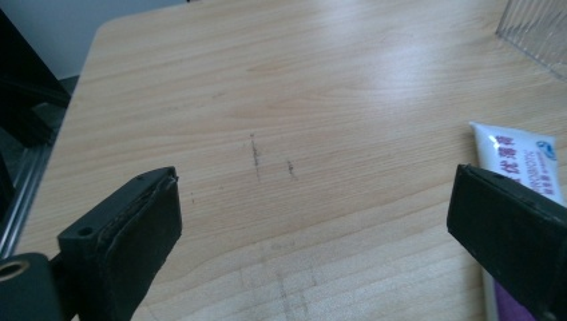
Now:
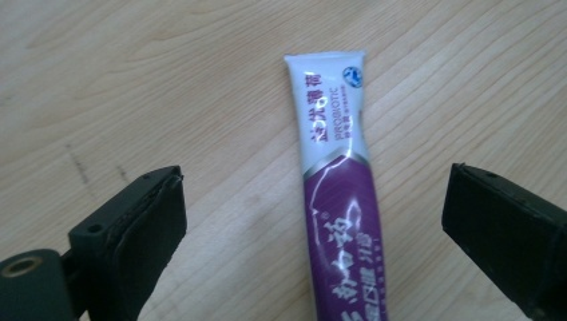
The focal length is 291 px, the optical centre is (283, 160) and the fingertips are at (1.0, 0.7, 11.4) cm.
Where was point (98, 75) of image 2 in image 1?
[293, 97]
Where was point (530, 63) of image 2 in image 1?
out of view
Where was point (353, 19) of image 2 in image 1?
[537, 115]
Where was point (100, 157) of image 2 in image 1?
[276, 150]
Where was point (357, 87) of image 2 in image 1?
[552, 159]
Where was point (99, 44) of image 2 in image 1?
[300, 80]
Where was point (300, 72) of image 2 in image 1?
[489, 134]
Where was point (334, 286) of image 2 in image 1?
out of view
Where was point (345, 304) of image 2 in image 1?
out of view
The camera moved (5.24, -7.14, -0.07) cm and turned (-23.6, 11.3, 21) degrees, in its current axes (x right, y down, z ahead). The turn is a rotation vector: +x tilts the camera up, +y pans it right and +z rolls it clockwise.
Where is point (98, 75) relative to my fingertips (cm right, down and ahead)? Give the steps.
Match in image 1: (293, 97)
Lens distortion: small
With the camera's turn undone = (293, 97) rotated by (23.6, -11.3, -21) degrees = (177, -38)
Parallax in y = -38 - 75 = -113 px
Pixels from centre = -38 - 160 = -198 px
Depth = (focal length * move down - pixels from centre * move ahead) / parallax = (291 * (-7.14) - (-198) * (-0.07)) / (-113) = (-2077.74 - 13.86) / (-113) = -2091.6 / (-113) = 18.5 cm
Right of the camera ~ -11.9 cm
Down from the camera ~ -5.5 cm
Offset = (right, down, depth) - fingertips = (-11.9, -5.5, 18.5) - (1.0, 0.7, 11.4) = (-12.9, -6.2, 7.1) cm
Between the fingers? no
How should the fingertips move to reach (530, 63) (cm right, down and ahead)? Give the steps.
Match in image 1: out of view, so can't triangulate
Estimated depth ~ 16.4 cm
Right of the camera = (x - centre x) * depth / focal length = (530 - 283) * 16.4 / 291 = 13.9 cm
Down from the camera = (y - centre y) * depth / focal length = (63 - 160) * 16.4 / 291 = -5.5 cm
Offset = (right, down, depth) - fingertips = (13.9, -5.5, 16.4) - (1.0, 0.7, 11.4) = (12.9, -6.2, 5.0) cm
Between the fingers? no
